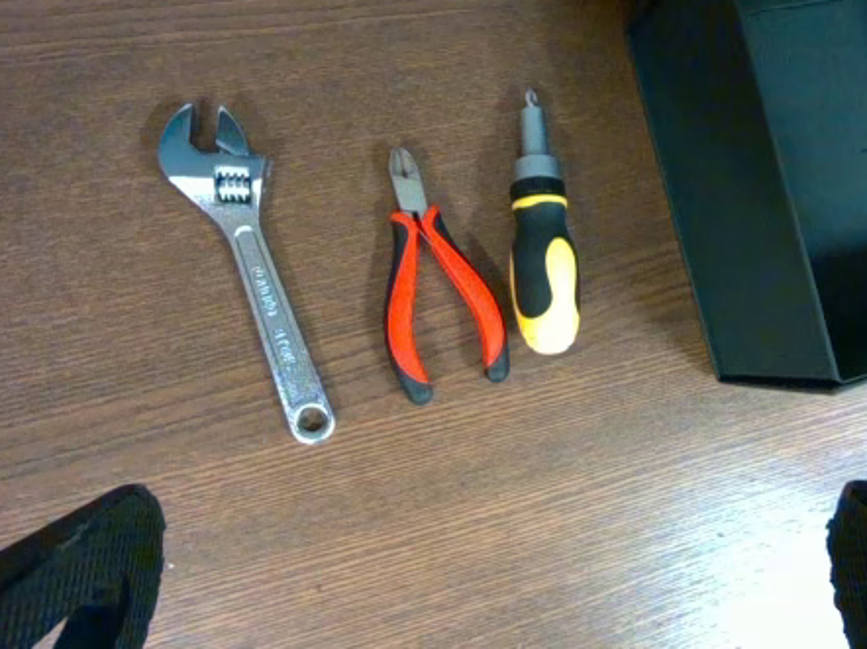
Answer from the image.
(1) With a horizontal ruler's zero at the left edge of the photo, which has the larger reading, the yellow-black screwdriver located at (542,257) or the silver wrench located at (220,177)? Return JSON.
Solution: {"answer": "the yellow-black screwdriver"}
(2) Sliding the silver wrench located at (220,177) straight sideways out of the frame, which way is the shorter trip, right or left? Return JSON.
Solution: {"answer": "left"}
